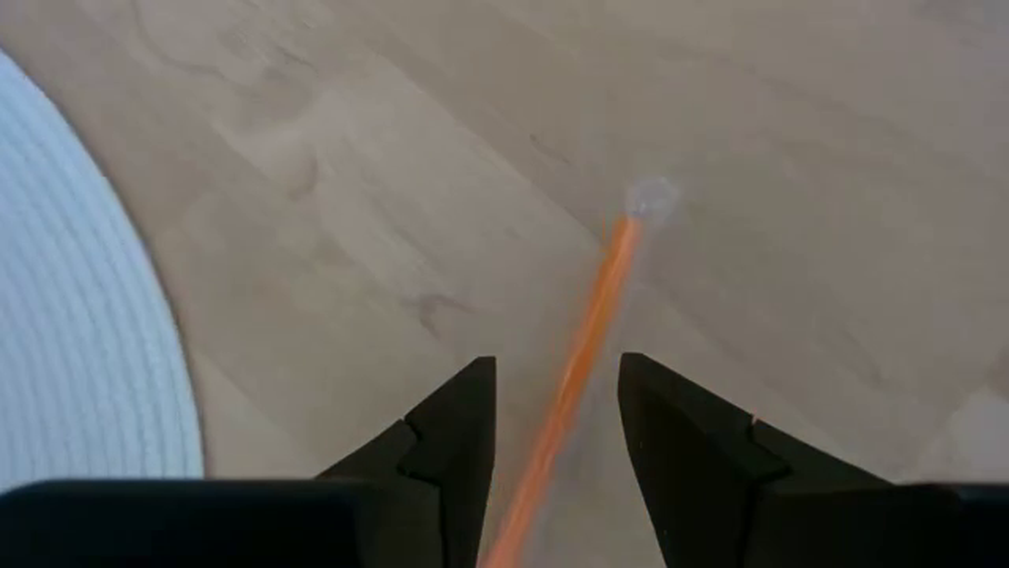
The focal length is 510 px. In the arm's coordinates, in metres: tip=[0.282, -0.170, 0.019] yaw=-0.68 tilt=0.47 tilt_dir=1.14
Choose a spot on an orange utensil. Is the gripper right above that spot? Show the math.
Orange utensil: pixel (584, 341)
Going straight down, the gripper lands at: (558, 367)
Error right in the image ≈ 0.006 m
Error up in the image ≈ 0.006 m
Image right, in the arm's axes = (cos(yaw), sin(yaw)) = (cos(-0.68), sin(-0.68)) = (0.778, -0.629)
Image up, in the arm's axes = (-sin(yaw), cos(yaw)) = (0.629, 0.778)
Move = error right × image right + error up × image up = 0.006 × (0.778, -0.629) + 0.006 × (0.629, 0.778) = (0.008, 0.001) m
New position = tip + move = (0.282, -0.170) + (0.008, 0.001) = (0.290, -0.169) m
Distance to move = √(0.008² + 0.001²) = 0.008 m
Lined up (within 0.02 m)? 0.008 < 0.02, so yes
